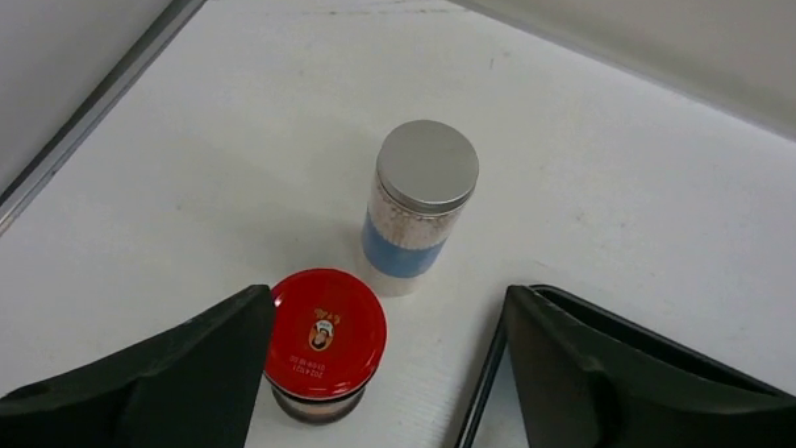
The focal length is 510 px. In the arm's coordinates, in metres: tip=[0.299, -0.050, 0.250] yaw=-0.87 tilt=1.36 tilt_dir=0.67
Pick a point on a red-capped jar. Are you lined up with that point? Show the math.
Red-capped jar: pixel (329, 328)
Where the gripper would land if lowered vertically: (352, 380)
Offset right in the image: about -0.013 m
Offset up in the image: about 0.024 m
Image right, in the arm's axes = (cos(yaw), sin(yaw)) = (cos(-0.87), sin(-0.87)) = (0.645, -0.764)
Image up, in the arm's axes = (-sin(yaw), cos(yaw)) = (0.764, 0.645)
Move = offset right * image right + offset up * image up = -0.013 * (0.645, -0.764) + 0.024 * (0.764, 0.645) = (0.010, 0.025) m
New position = tip + move = (0.299, -0.050) + (0.010, 0.025) = (0.309, -0.025) m
Length of the move = sqrt(0.010^2 + 0.025^2) = 0.027 m
Lined up (within 0.02 m)? 0.027 >= 0.02, so no
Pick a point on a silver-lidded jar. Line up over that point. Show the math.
Silver-lidded jar: pixel (426, 170)
Where the gripper would land if lowered vertically: (352, 380)
Offset right in the image: about 0.034 m
Offset up in the image: about 0.112 m
Image right, in the arm's axes = (cos(yaw), sin(yaw)) = (cos(-0.87), sin(-0.87)) = (0.645, -0.764)
Image up, in the arm's axes = (-sin(yaw), cos(yaw)) = (0.764, 0.645)
Move = offset right * image right + offset up * image up = 0.034 * (0.645, -0.764) + 0.112 * (0.764, 0.645) = (0.107, 0.046) m
New position = tip + move = (0.299, -0.050) + (0.107, 0.046) = (0.406, -0.004) m
Length of the move = sqrt(0.107^2 + 0.046^2) = 0.116 m
Lined up before the move (within 0.02 m)? 0.116 >= 0.02, so no
